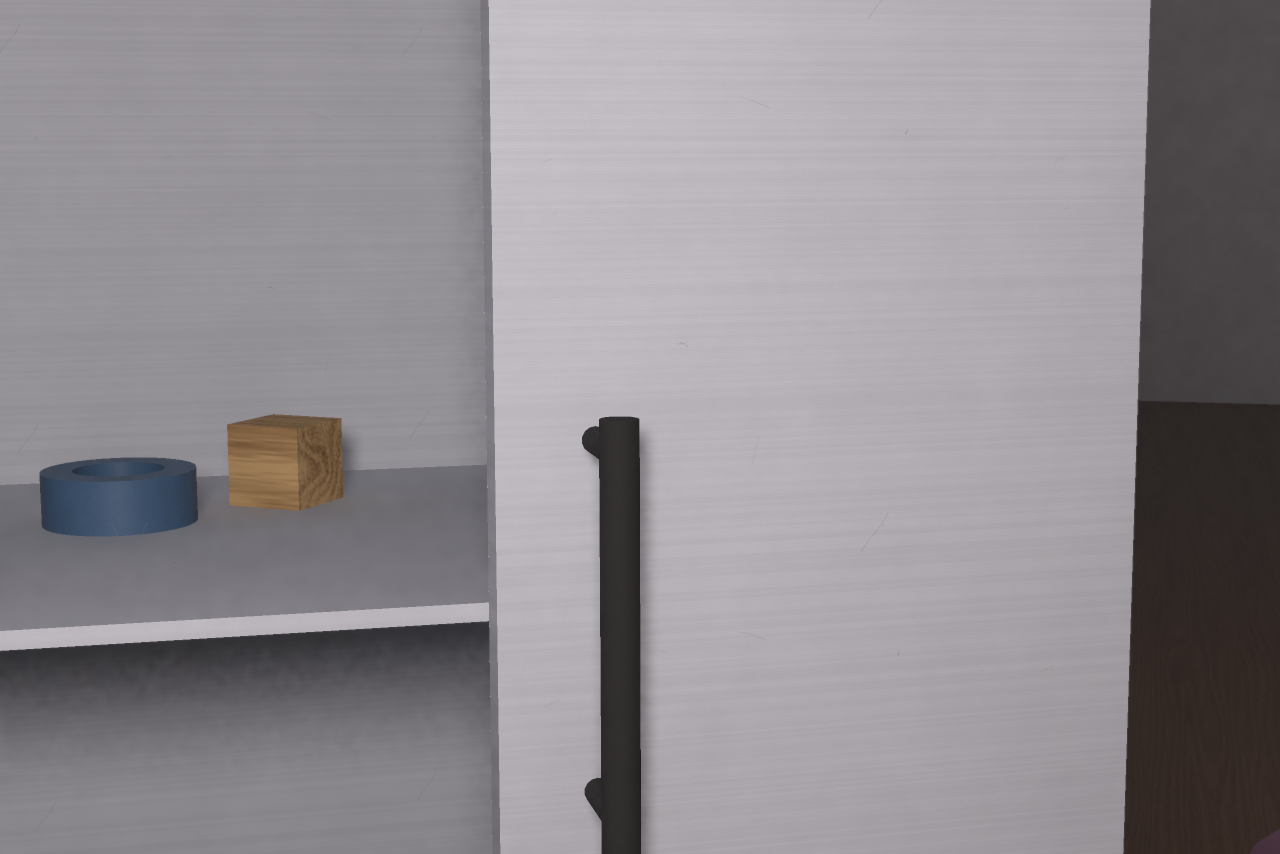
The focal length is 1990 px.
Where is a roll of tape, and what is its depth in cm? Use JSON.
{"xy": [118, 497], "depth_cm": 68.1}
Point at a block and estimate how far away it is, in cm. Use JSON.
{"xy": [285, 461], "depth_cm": 72.9}
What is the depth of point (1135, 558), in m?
2.109
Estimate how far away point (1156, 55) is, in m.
3.319
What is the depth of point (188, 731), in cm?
81.9
